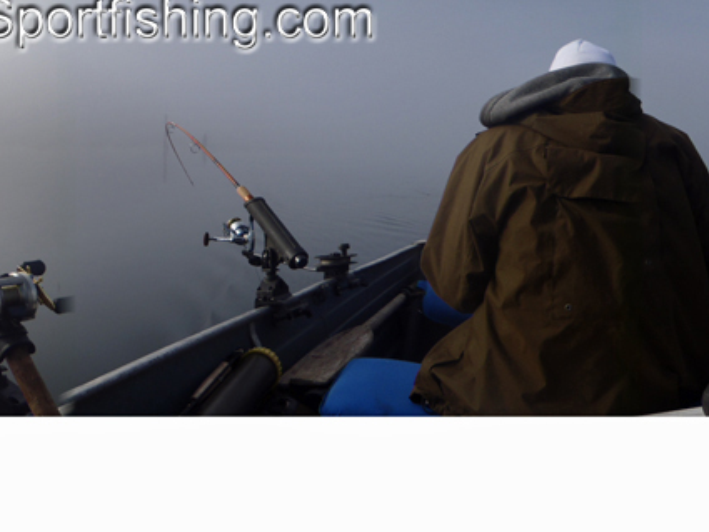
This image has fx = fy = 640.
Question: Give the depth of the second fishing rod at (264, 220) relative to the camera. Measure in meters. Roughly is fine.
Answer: Approx. 2.2 metres

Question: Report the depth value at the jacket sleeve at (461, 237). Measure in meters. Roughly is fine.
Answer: Approx. 1.3 metres

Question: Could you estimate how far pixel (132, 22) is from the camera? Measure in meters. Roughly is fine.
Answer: Approx. 2.0 metres

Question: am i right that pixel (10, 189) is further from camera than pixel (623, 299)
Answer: Yes

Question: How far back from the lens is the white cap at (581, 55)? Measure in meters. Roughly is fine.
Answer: Approx. 1.3 metres

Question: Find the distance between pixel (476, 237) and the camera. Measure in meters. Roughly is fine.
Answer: Approx. 1.3 metres

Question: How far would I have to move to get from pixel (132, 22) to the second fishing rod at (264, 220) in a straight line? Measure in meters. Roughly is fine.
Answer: Approx. 0.8 metres

